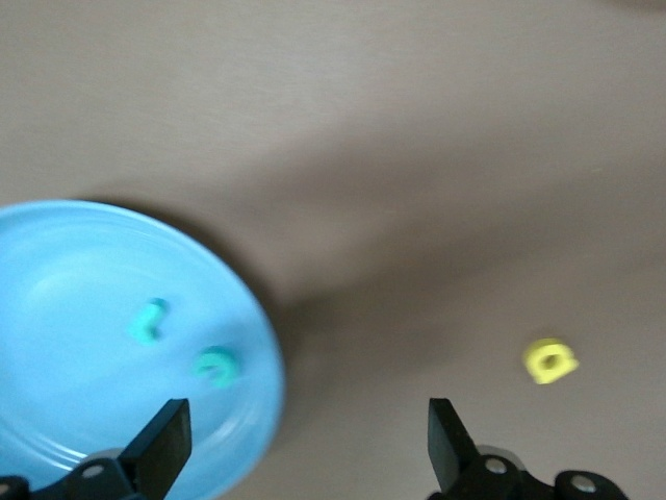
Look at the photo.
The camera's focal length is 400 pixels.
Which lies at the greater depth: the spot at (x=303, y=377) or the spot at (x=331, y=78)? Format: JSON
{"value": "spot at (x=303, y=377)"}
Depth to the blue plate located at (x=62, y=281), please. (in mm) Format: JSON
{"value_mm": 218}
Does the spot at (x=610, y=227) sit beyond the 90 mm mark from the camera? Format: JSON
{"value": true}
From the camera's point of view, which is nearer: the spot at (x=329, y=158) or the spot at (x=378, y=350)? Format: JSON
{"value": "spot at (x=329, y=158)"}
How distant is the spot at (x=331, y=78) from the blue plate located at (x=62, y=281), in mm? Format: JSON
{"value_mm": 180}
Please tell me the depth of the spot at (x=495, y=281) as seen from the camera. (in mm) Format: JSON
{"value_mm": 236}
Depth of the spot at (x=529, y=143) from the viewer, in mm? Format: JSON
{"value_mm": 213}
